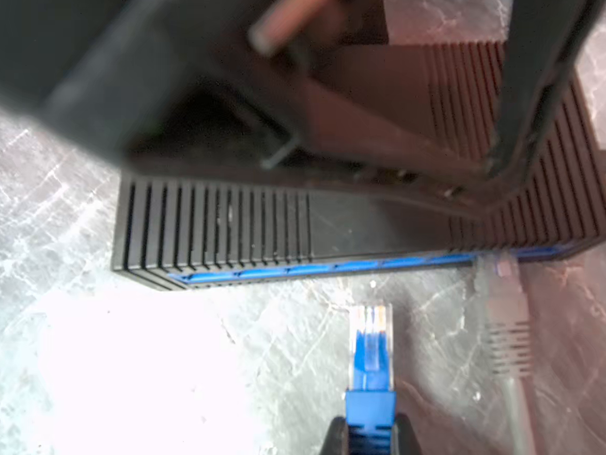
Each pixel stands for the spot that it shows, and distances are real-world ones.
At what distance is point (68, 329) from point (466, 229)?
126 mm

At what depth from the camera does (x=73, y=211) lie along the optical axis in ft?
0.445

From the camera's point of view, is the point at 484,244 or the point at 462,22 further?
the point at 462,22

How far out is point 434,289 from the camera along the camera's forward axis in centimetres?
11.4

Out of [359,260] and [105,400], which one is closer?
[359,260]

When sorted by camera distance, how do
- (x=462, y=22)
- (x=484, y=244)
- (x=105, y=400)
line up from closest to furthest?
(x=484, y=244) → (x=105, y=400) → (x=462, y=22)

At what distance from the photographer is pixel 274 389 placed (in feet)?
0.364

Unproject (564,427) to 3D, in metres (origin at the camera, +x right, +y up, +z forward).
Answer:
(0.083, -0.060, 0.097)

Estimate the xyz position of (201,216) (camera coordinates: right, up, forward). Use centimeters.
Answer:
(-2.7, 0.3, 10.1)

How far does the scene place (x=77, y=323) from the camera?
0.124m

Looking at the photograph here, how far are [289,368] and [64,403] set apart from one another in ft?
0.219

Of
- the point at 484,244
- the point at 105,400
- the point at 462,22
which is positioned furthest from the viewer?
the point at 462,22

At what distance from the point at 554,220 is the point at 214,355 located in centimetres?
11.0

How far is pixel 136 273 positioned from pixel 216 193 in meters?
0.029

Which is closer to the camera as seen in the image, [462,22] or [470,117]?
[470,117]

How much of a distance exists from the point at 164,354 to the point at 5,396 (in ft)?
0.150

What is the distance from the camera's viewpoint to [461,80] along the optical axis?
0.350ft

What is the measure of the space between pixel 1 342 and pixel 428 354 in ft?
0.439

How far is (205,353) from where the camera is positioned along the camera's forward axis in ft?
0.382

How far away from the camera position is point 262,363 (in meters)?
0.113

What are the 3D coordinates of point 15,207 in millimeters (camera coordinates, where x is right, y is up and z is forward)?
(-96, 6, 138)

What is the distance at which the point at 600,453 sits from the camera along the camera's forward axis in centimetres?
9.3

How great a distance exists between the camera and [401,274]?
4.59 inches
